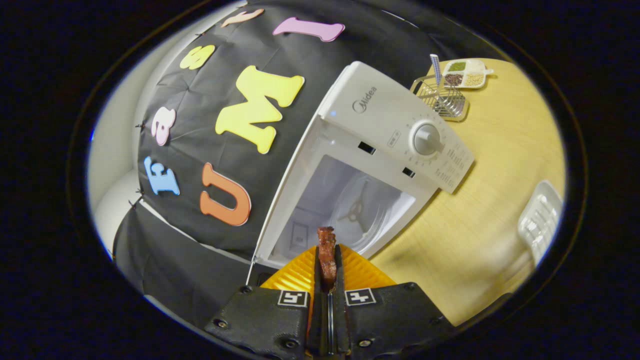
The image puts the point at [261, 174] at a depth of 0.626 meters.
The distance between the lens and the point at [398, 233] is 0.303 meters.
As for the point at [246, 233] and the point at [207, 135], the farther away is the point at [246, 233].
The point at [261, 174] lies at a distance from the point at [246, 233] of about 0.368 meters.
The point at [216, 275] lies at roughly 0.529 meters from the camera.
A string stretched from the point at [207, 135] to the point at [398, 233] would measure 0.812 meters.
